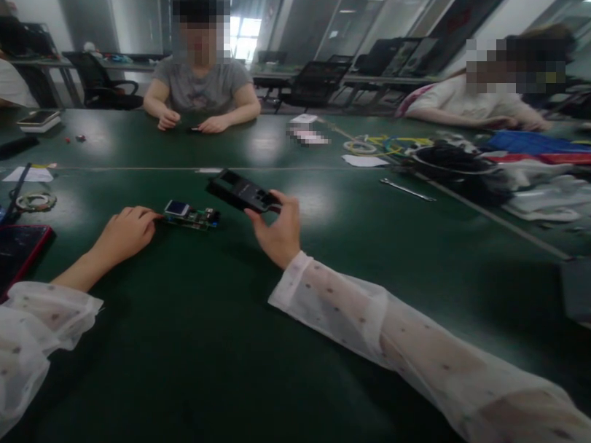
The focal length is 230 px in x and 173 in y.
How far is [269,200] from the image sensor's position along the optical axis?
363 millimetres

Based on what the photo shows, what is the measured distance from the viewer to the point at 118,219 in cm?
29.4

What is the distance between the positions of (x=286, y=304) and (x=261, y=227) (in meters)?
0.134

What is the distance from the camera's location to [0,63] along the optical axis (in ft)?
1.639

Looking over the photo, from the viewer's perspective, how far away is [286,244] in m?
0.344

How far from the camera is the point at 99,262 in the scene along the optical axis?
232 mm

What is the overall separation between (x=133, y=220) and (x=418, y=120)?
1.663m

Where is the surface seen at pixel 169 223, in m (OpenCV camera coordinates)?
(-0.212, 0.008, 0.361)

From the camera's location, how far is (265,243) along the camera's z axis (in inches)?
13.66

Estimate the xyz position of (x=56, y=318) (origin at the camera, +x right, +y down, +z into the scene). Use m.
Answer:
(-0.229, 0.136, 0.166)

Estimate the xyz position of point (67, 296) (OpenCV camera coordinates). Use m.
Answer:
(-0.231, 0.112, 0.178)

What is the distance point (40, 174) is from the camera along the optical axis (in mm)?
350

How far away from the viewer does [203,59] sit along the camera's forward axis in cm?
81.7

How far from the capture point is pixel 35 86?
1454 millimetres
